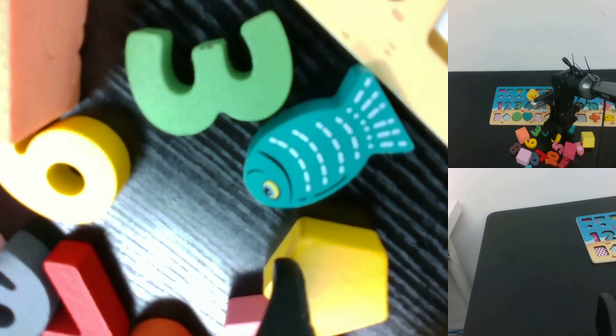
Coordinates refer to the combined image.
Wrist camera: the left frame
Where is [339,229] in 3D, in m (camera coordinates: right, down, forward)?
(0.031, 0.014, 0.108)

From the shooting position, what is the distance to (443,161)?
0.340 ft

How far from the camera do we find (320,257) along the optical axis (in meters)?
0.104

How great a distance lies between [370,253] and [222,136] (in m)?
0.046

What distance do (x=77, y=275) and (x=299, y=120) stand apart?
7.2 cm

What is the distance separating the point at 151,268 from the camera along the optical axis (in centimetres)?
12.6

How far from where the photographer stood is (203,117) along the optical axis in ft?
0.308

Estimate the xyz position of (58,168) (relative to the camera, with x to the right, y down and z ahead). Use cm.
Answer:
(-4.1, -0.1, 10.9)

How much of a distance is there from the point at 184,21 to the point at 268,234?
0.060 metres

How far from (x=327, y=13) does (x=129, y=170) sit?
0.062 meters

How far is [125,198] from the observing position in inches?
4.60

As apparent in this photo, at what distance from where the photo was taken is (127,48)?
0.089 m

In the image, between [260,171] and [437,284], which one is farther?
[437,284]

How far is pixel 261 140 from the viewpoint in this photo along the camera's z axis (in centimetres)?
9.5

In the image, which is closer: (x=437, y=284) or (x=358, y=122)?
(x=358, y=122)

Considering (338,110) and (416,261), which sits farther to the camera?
(416,261)

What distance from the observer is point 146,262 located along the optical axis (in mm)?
125
